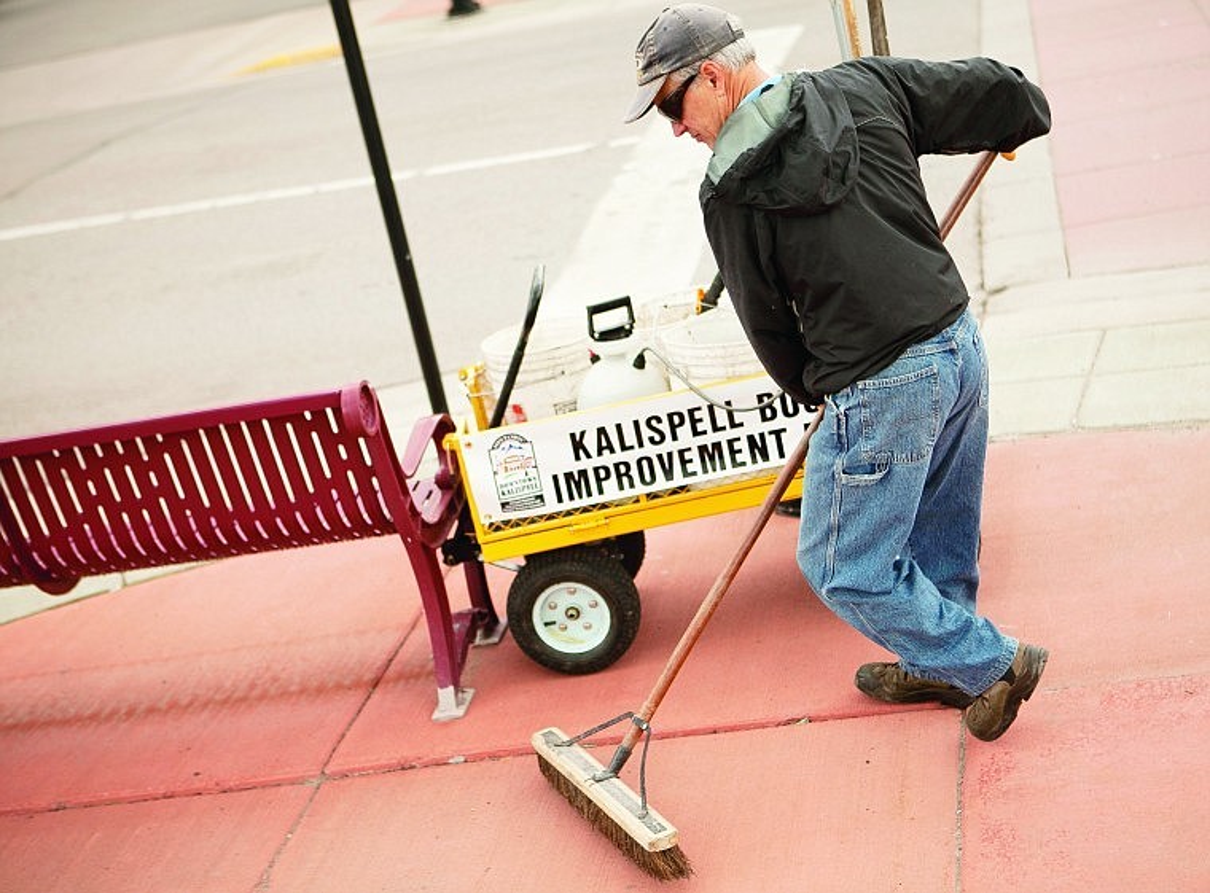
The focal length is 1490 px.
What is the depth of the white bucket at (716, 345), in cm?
439.8
